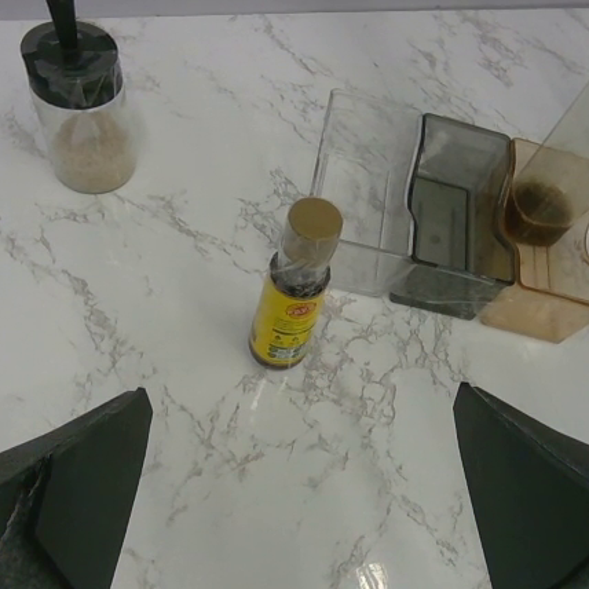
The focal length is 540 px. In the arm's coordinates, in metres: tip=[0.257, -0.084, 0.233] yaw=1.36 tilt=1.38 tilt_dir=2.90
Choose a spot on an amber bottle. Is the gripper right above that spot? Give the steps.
Amber bottle: at (296, 297)
Going straight down, the gripper lands at: (243, 529)
Gap right in the image ≈ 0.018 m
Gap up in the image ≈ 0.112 m
Image right, in the arm's axes = (cos(yaw), sin(yaw)) = (cos(1.36), sin(1.36)) = (0.209, 0.978)
Image up, in the arm's axes = (-sin(yaw), cos(yaw)) = (-0.978, 0.209)
Move = gap right · image right + gap up · image up = 0.018 · (0.209, 0.978) + 0.112 · (-0.978, 0.209) = (-0.106, 0.041) m
Goal = tip + move = (0.257, -0.084) + (-0.106, 0.041) = (0.151, -0.043) m
Distance to move = √((-0.106)² + 0.041²) = 0.114 m
Lined up (within 0.02 m)? 0.114 ≥ 0.02, so no
